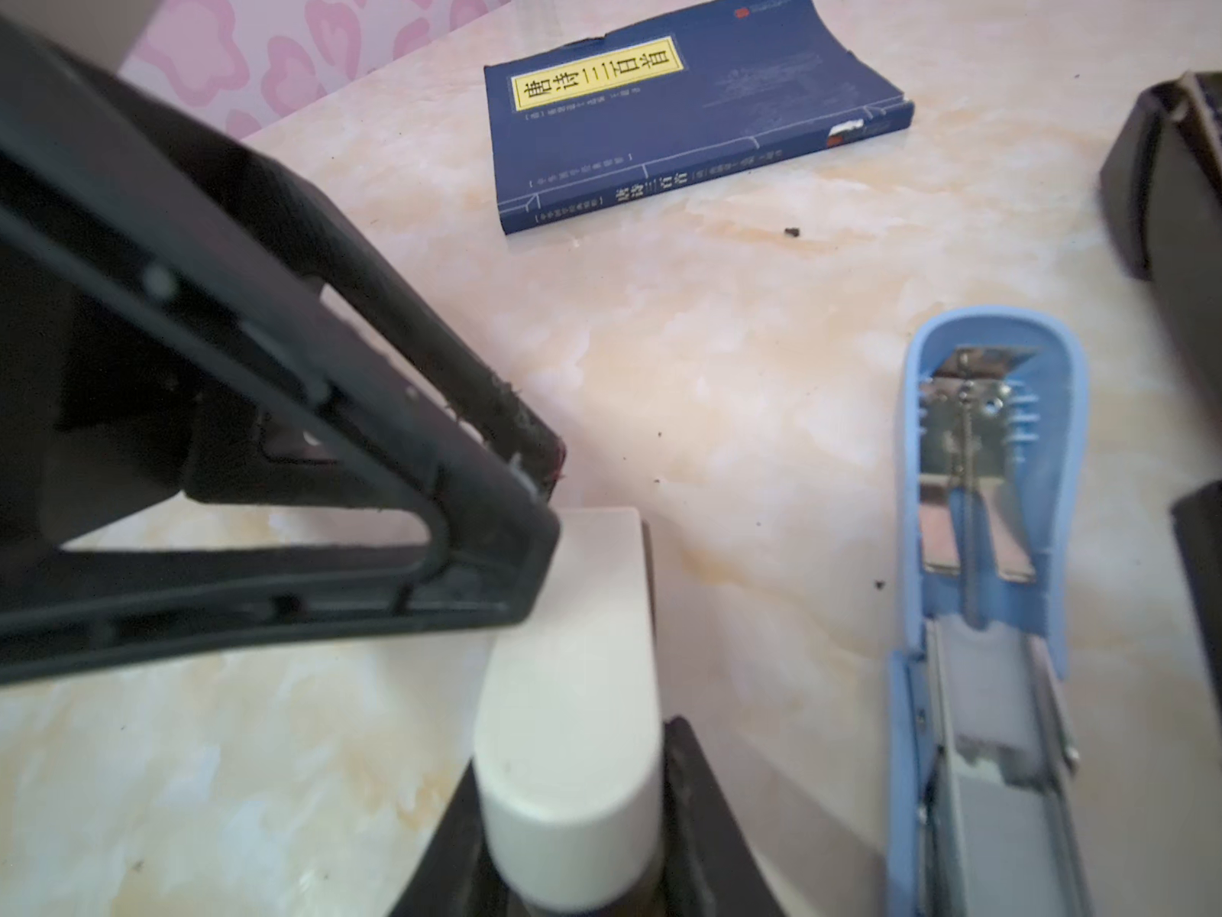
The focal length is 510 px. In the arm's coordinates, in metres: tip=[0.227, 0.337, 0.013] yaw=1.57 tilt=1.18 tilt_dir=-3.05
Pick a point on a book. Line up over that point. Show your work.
Book: at (724, 87)
Going straight down, the gripper lands at: (573, 753)
Error right in the picture ≈ 0.080 m
Error up in the picture ≈ 0.277 m
Picture right, in the arm's axes = (cos(yaw), sin(yaw)) = (cos(1.57), sin(1.57)) = (0.001, 1.000)
Picture up, in the arm's axes = (-sin(yaw), cos(yaw)) = (-1.000, 0.001)
Move = error right · picture right + error up · picture up = 0.080 · (0.001, 1.000) + 0.277 · (-1.000, 0.001) = (-0.277, 0.080) m
Goal = tip + move = (0.227, 0.337) + (-0.277, 0.080) = (-0.050, 0.417) m
Length of the move = √((-0.277)² + 0.080²) = 0.288 m
Lined up before the move (within 0.02 m)? 0.288 ≥ 0.02, so no
